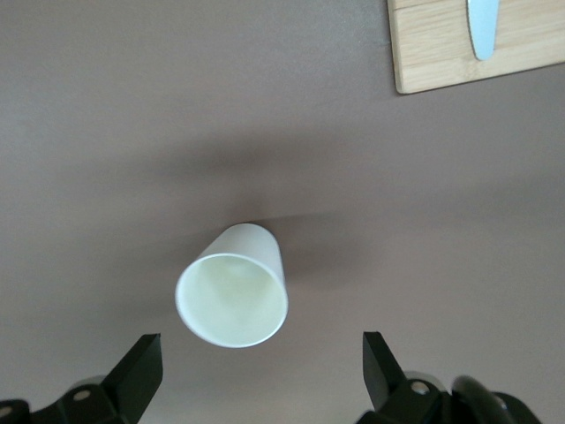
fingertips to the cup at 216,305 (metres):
0.11
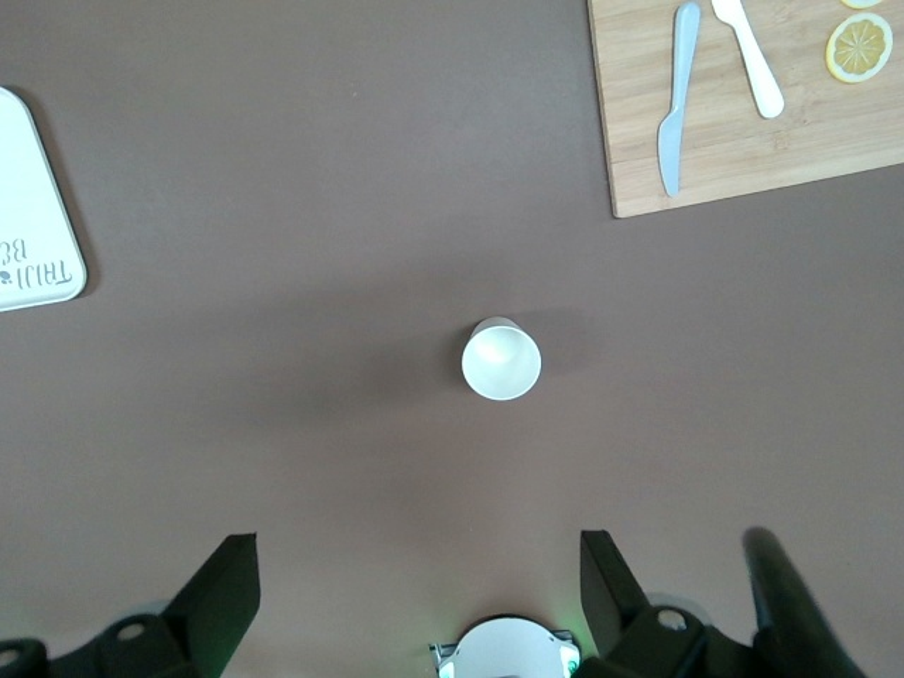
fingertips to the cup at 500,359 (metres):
0.40
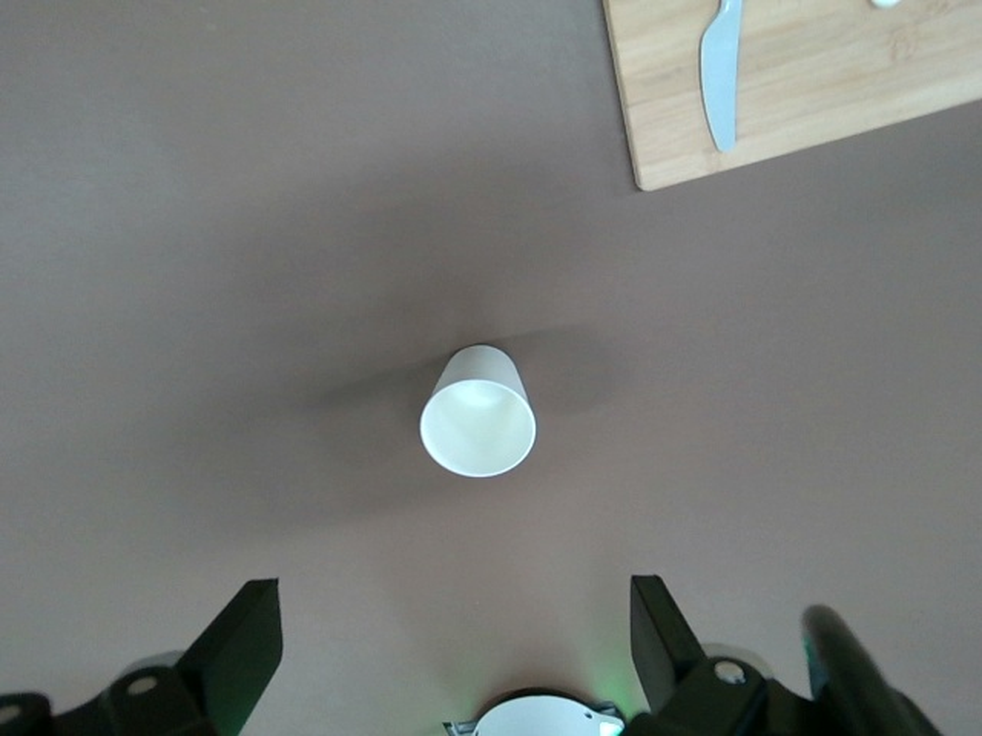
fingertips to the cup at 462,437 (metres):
0.26
